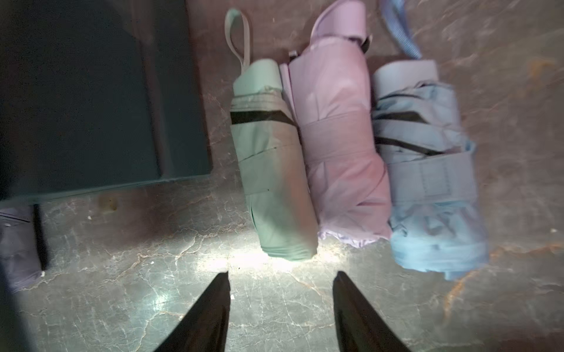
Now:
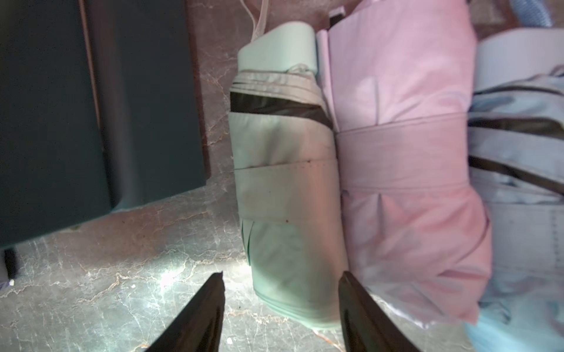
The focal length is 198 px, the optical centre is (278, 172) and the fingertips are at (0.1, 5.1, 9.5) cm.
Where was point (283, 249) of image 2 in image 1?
[270, 208]
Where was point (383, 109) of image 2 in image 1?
[320, 111]
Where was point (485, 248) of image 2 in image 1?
[384, 187]
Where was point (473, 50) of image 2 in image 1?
[364, 76]
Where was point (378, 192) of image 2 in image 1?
[323, 161]
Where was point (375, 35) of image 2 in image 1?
[313, 68]
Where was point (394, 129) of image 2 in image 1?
[327, 122]
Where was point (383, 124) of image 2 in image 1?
[321, 119]
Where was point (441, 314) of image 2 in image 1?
[364, 231]
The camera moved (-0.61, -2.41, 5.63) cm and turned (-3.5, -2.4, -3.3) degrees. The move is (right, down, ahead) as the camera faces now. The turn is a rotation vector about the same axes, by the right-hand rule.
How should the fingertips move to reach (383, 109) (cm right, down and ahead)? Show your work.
In image 1: (320, 111)
Lens distortion: small
With the camera's turn undone = (320, 111) rotated by (3.5, 2.4, 3.3) degrees = (334, 100)
Parallax in x = 334 - 383 = -49 px
Pixels from centre = 334 - 278 = 56 px
Depth = (focal length * move right - pixels from centre * move ahead) / parallax = (198 * (-0.61) - 56 * 5.63) / (-49) = (-120.78 - 315.28) / (-49) = -436.06 / (-49) = 8.9 cm
Right of the camera: about 4.7 cm
Down from the camera: about -2.6 cm
Offset = (right, down, depth) - fingertips = (4.7, -2.6, 8.9) - (0.1, 5.1, 9.5) = (4.6, -7.7, -0.6) cm
Is that point where the fingertips would close? no
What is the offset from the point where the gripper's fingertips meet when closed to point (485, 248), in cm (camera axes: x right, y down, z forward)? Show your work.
In image 1: (384, 187)
Lens distortion: small
With the camera's turn undone = (384, 187) rotated by (3.5, 2.4, 3.3) degrees = (394, 182)
Parallax in x = 394 - 485 = -91 px
Pixels from centre = 394 - 278 = 116 px
Depth = (focal length * move right - pixels from centre * move ahead) / parallax = (198 * (-0.61) - 116 * 5.63) / (-91) = (-120.78 - 653.08) / (-91) = -773.86 / (-91) = 8.5 cm
Right of the camera: about 8.9 cm
Down from the camera: about 3.1 cm
Offset = (right, down, depth) - fingertips = (8.9, 3.1, 8.5) - (0.1, 5.1, 9.5) = (8.8, -2.0, -1.0) cm
Is that point where the fingertips would close? no
